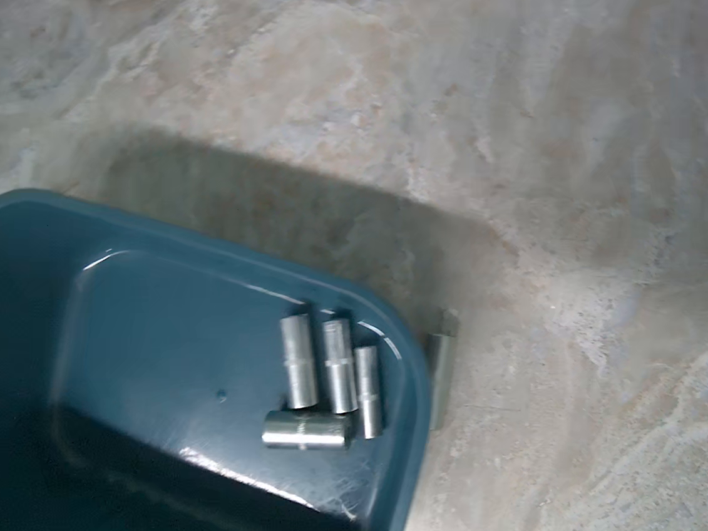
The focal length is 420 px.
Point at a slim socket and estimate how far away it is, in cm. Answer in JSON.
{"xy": [367, 352], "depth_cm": 22.8}
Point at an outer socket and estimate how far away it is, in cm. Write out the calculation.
Position in the image: (297, 326)
Opposite edges: (295, 316), (304, 407)
Size in pixels = sqrt((304 - 295)^2 + (407 - 316)^2) = 91 px
Actual size ≈ 4.7 cm
Depth = focal length * actual size / size in pixels = 420 * 4.7 / 91 = 21.7 cm
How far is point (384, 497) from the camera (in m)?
0.23
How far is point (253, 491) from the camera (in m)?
0.25
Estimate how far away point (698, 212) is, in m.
0.21
